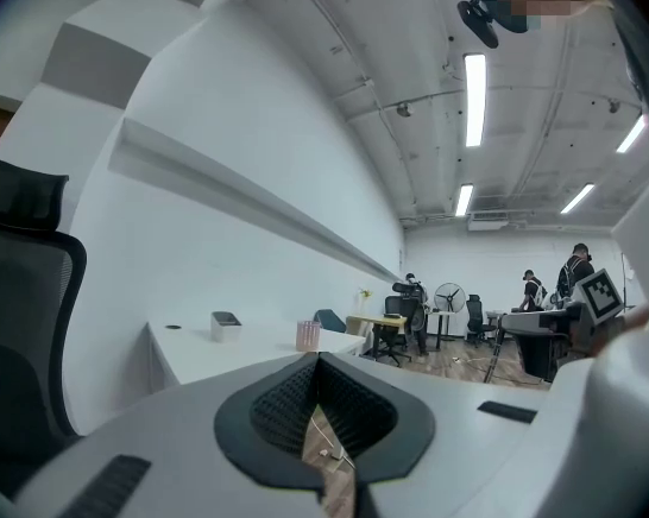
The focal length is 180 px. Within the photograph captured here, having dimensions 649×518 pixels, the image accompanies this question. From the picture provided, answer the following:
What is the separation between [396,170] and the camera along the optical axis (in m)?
3.063

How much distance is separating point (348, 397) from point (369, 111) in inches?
107.06

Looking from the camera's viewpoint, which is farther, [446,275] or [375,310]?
[446,275]

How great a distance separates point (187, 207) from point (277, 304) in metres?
0.816

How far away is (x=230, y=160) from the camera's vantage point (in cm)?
72.8

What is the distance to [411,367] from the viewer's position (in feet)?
7.406

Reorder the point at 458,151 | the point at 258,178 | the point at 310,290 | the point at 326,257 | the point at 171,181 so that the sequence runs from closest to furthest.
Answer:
the point at 171,181
the point at 258,178
the point at 310,290
the point at 326,257
the point at 458,151

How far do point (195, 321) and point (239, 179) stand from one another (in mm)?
747

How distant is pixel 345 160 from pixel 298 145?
33.55 inches

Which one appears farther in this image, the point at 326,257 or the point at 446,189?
the point at 446,189

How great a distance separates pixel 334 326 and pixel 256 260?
1.027 metres

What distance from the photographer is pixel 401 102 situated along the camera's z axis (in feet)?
5.314

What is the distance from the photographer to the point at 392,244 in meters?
3.776

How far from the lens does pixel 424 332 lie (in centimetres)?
305.5

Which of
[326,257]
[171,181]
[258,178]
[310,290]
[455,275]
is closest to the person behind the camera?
[171,181]

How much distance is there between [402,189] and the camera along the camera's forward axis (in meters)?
3.607

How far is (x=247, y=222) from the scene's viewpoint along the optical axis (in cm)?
101.1

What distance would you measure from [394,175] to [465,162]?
1474 mm

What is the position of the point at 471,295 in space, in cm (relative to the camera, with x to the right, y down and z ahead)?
(377.8, 91.9, 387.1)

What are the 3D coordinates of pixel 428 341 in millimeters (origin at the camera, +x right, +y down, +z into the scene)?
(2499, 1963, 3752)

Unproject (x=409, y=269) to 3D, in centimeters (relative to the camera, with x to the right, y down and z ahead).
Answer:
(249.2, 29.3, 500.5)

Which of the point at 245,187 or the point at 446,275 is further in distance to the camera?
the point at 446,275

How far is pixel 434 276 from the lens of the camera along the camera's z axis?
468.4 cm
